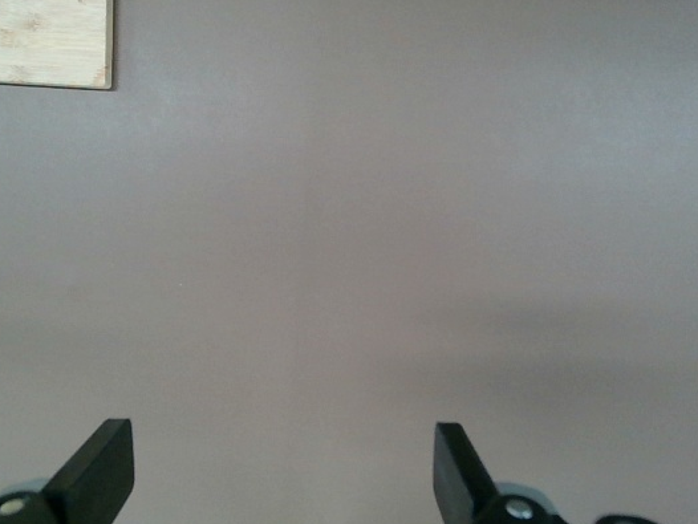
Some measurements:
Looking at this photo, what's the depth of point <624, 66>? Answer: 56.9cm.
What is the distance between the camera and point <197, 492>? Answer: 65.0cm.
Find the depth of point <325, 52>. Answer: 55.9cm.
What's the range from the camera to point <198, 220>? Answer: 59.0cm.
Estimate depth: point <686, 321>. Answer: 62.2cm.
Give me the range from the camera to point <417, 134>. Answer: 57.8cm.
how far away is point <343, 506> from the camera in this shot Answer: 65.6cm.
